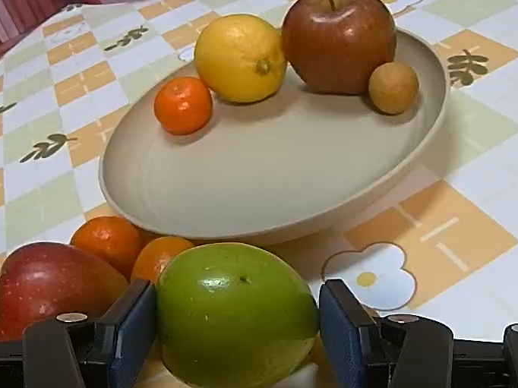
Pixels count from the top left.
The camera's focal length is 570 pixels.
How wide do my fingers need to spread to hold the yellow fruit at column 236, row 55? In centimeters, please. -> 5.4
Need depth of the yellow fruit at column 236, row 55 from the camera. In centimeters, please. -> 32.6
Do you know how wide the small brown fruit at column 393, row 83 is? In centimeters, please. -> 2.6
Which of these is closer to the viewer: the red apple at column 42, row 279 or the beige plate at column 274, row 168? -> red apple
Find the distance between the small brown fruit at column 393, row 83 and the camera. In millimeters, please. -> 288
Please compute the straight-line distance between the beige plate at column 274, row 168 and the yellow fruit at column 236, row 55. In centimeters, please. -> 7.4
